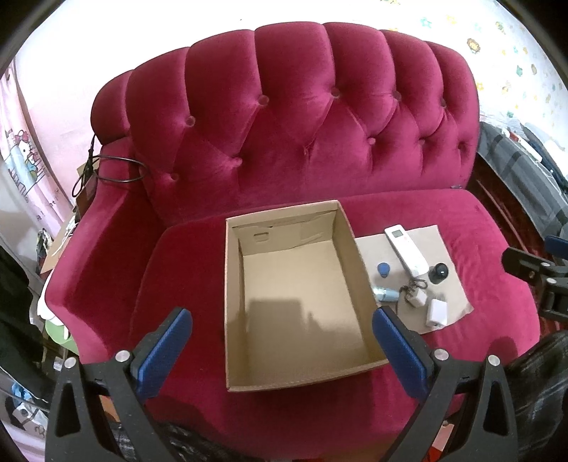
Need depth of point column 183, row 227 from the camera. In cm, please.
58.1 cm.
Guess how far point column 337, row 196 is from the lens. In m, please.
0.583 m.
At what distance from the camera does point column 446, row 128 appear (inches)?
16.9 in.
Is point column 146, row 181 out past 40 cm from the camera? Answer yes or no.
Yes.
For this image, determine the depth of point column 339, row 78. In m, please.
0.405 m.
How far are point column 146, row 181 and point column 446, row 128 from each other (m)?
0.883 m.
